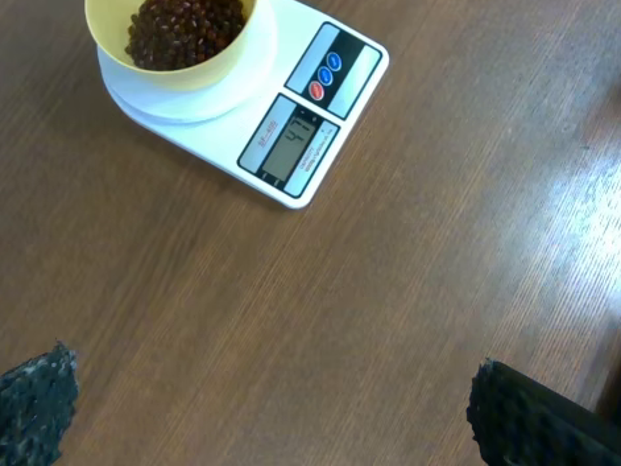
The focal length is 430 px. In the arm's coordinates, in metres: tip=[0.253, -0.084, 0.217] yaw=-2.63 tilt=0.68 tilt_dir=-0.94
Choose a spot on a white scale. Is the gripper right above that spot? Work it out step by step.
White scale: at (266, 123)
Going straight down, the gripper lands at: (306, 341)
Gap right in the image: about -0.030 m
Gap up in the image: about 0.164 m
Image right, in the arm's axes = (cos(yaw), sin(yaw)) = (cos(-2.63), sin(-2.63)) = (-0.872, -0.490)
Image up, in the arm's axes = (-sin(yaw), cos(yaw)) = (0.490, -0.872)
Move = gap right * image right + gap up * image up = -0.030 * (-0.872, -0.490) + 0.164 * (0.490, -0.872) = (0.107, -0.128) m
Goal = tip + move = (0.253, -0.084) + (0.107, -0.128) = (0.360, -0.212) m
Distance to move = sqrt(0.107^2 + (-0.128)^2) = 0.167 m
Lined up (within 0.02 m)? 0.167 >= 0.02, so no
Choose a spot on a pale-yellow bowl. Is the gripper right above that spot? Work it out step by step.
Pale-yellow bowl: at (172, 78)
Going straight down, the gripper lands at: (306, 341)
Gap right in the image: about -0.087 m
Gap up in the image: about 0.170 m
Image right, in the arm's axes = (cos(yaw), sin(yaw)) = (cos(-2.63), sin(-2.63)) = (-0.872, -0.490)
Image up, in the arm's axes = (-sin(yaw), cos(yaw)) = (0.490, -0.872)
Move = gap right * image right + gap up * image up = -0.087 * (-0.872, -0.490) + 0.170 * (0.490, -0.872) = (0.159, -0.106) m
Goal = tip + move = (0.253, -0.084) + (0.159, -0.106) = (0.412, -0.190) m
Distance to move = sqrt(0.159^2 + (-0.106)^2) = 0.191 m
Lined up (within 0.02 m)? 0.191 >= 0.02, so no
